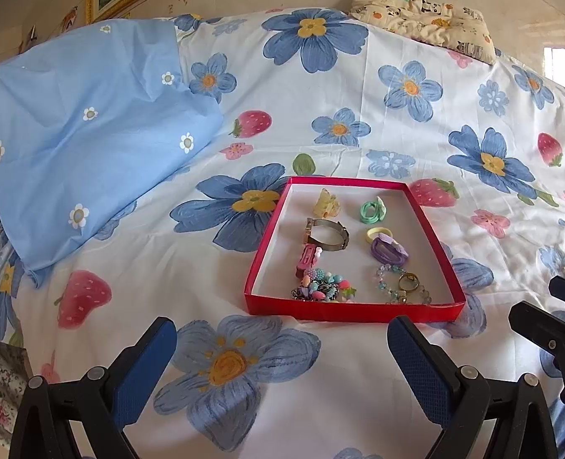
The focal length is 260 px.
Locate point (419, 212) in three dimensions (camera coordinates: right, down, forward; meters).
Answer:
(0.203, -0.027, 0.345)

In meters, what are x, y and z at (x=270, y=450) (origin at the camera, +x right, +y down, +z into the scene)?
(-0.007, 0.131, 0.112)

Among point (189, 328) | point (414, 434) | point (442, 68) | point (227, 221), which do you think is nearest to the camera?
point (414, 434)

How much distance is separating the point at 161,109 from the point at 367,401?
71.9 centimetres

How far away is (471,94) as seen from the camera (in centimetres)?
49.0

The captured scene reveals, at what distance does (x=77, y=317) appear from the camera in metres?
0.228

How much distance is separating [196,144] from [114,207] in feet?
0.902

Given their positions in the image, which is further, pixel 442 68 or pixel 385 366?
pixel 442 68

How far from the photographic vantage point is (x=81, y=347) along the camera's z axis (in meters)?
0.197

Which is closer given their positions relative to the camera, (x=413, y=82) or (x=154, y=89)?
(x=413, y=82)

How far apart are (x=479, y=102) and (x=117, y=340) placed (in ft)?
2.966

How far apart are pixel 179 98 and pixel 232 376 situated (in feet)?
2.401

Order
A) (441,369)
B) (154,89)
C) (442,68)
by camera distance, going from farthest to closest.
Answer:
(154,89)
(442,68)
(441,369)

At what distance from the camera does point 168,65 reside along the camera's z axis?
63.9cm

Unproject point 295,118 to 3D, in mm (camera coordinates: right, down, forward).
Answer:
(34, -298, 642)

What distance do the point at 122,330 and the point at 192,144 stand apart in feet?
1.624

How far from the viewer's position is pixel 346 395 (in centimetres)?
13.8

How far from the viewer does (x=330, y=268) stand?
11.31 inches

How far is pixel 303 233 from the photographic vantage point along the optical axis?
34.7 cm

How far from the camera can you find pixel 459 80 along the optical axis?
48.4 cm

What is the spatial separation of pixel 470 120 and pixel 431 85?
143 mm

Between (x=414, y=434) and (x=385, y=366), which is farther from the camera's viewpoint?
(x=385, y=366)

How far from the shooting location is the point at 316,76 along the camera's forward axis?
57.8cm
